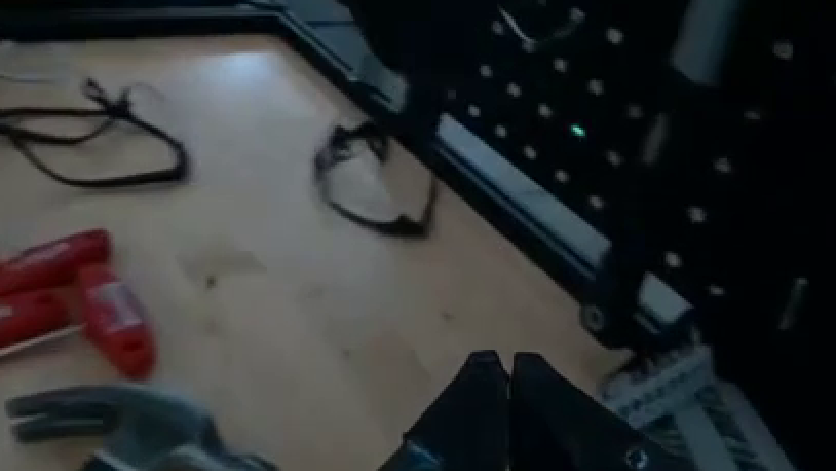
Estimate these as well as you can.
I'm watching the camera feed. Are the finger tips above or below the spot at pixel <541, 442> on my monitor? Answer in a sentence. The finger tips appear above the spot at pixel <541, 442> in the frame.
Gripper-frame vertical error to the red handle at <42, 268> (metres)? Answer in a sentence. You'd move 0.066 metres down.
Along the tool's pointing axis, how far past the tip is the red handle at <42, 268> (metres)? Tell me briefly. 0.222 metres.
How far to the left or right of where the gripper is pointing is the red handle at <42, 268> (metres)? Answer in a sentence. My estimate is 0.213 metres to the left.
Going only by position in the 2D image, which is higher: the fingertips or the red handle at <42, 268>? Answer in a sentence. In the 2D image, the red handle at <42, 268> appears higher than the fingertips.
